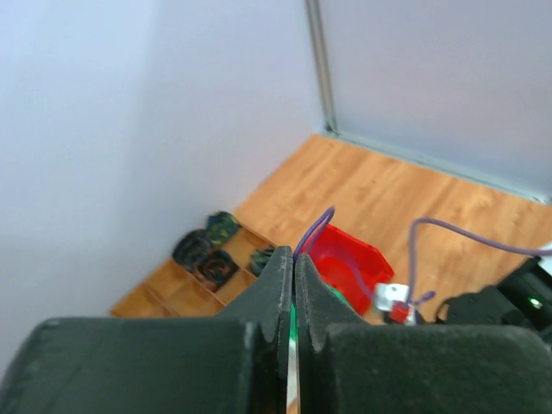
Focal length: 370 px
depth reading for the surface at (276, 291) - 0.097 meters
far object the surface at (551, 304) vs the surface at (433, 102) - The surface at (433, 102)
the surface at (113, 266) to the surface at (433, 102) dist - 0.839 meters
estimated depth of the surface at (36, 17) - 0.554 meters
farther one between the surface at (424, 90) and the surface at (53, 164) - The surface at (424, 90)
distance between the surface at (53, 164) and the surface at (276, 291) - 0.671 meters
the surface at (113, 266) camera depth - 0.803 meters
